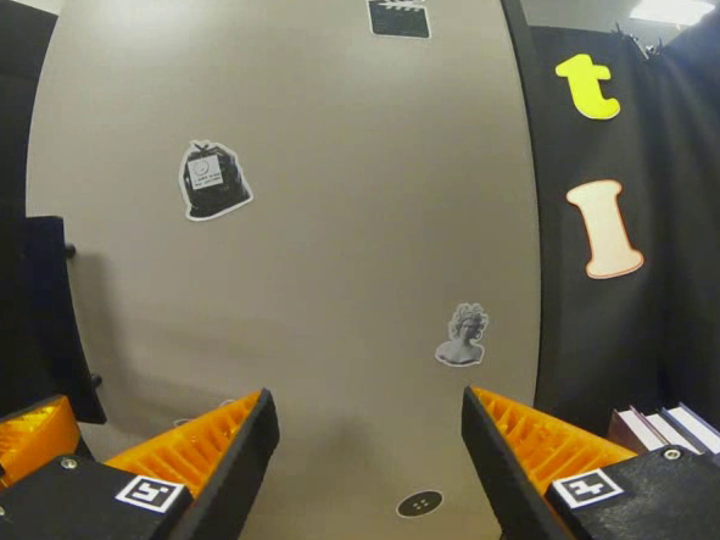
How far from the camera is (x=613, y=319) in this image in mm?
717

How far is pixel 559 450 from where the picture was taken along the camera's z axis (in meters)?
0.089

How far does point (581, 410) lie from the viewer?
0.723 metres

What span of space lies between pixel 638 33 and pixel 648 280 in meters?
0.877

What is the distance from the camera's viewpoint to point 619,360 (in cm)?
70.5

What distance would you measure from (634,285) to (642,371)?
0.741 ft

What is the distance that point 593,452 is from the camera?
0.270 feet

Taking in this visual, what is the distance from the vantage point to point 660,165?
2.290 ft

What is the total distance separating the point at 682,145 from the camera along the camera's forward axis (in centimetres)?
64.4

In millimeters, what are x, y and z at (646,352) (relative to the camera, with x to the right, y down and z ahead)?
(629, 235, 686)

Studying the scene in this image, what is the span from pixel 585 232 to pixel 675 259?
0.767 ft

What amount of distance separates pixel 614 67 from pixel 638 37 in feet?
0.765

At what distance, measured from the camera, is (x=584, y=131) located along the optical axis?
779 millimetres

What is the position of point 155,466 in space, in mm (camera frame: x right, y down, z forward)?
(-54, 62, 82)

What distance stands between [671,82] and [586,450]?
43.30 inches

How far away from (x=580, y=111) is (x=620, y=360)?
2.225 ft

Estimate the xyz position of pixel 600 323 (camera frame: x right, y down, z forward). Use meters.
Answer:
(0.513, 0.148, 0.727)

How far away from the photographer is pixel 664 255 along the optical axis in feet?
2.229
